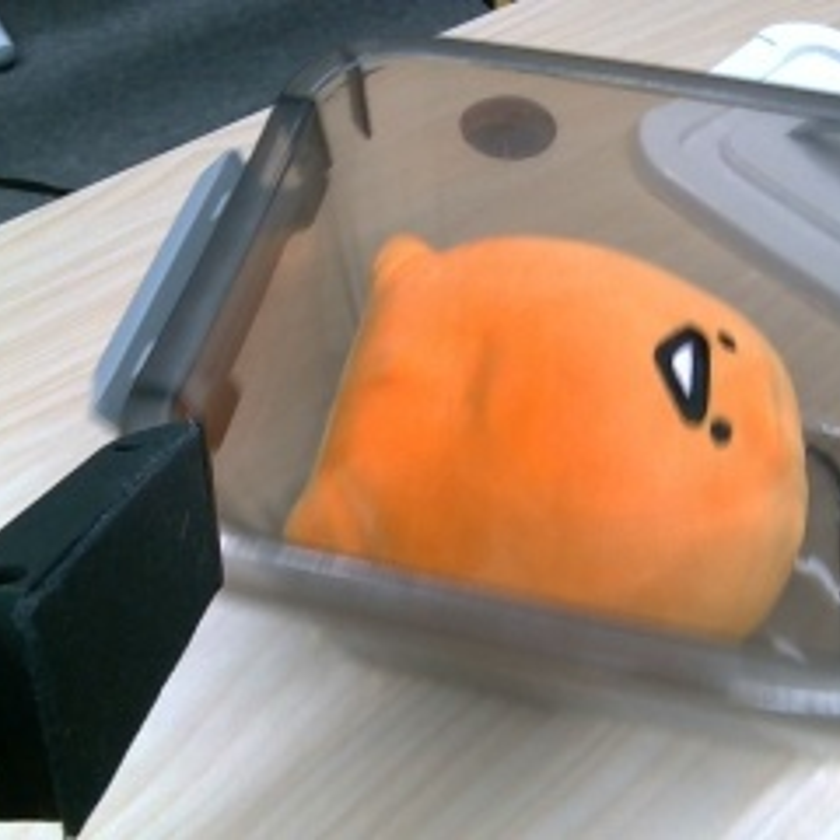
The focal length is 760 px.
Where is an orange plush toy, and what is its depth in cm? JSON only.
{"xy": [558, 463], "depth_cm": 17.7}
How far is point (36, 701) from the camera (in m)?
0.062
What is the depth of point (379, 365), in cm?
20.4
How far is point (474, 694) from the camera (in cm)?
24.7
